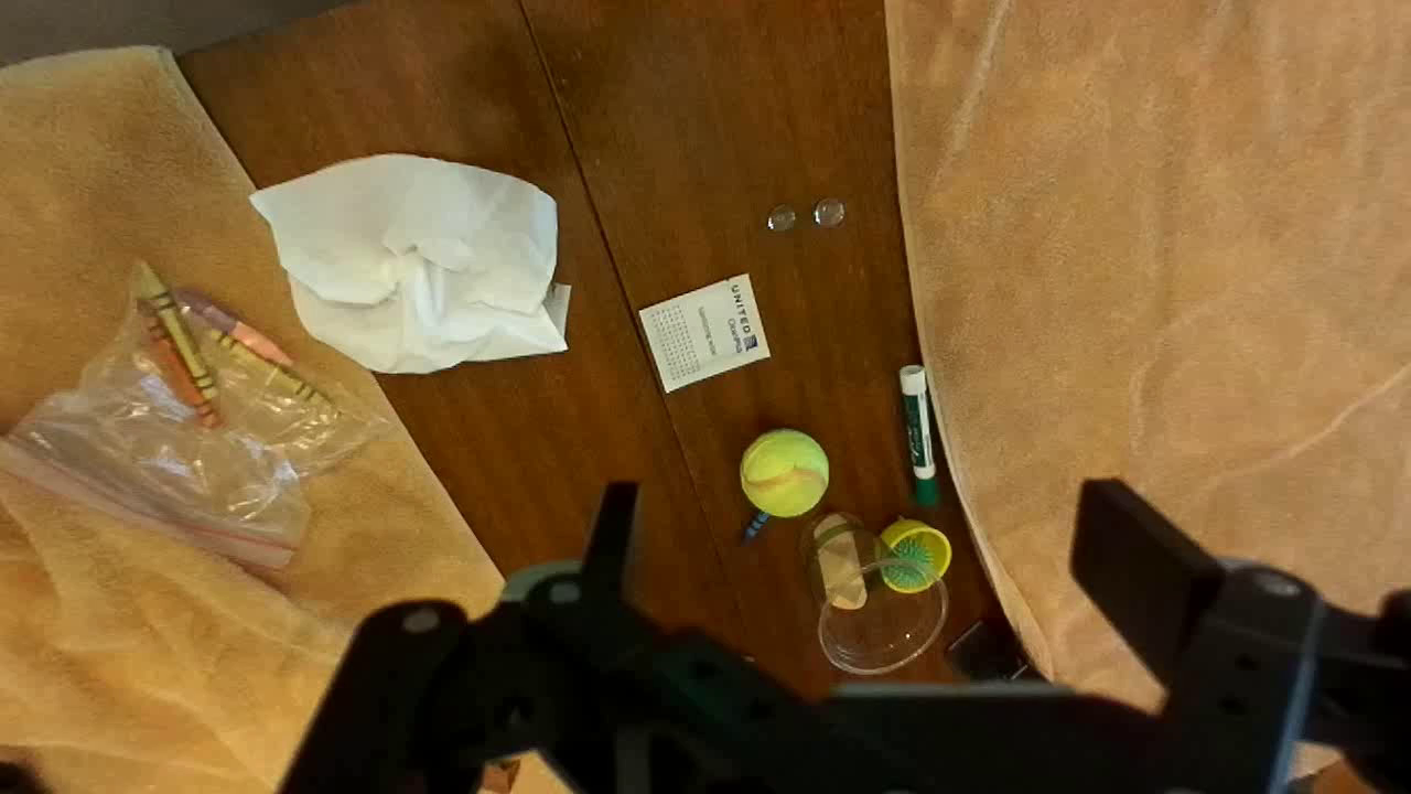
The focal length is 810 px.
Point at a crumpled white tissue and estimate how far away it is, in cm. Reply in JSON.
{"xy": [412, 260], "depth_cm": 48.6}
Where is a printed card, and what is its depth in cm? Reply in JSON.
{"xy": [706, 332], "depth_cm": 56.5}
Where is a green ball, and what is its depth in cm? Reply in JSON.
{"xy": [784, 472], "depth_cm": 56.2}
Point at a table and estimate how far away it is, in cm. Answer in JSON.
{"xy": [717, 133], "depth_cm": 51.8}
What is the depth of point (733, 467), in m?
0.614
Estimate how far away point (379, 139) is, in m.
0.477
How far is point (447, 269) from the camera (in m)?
0.495
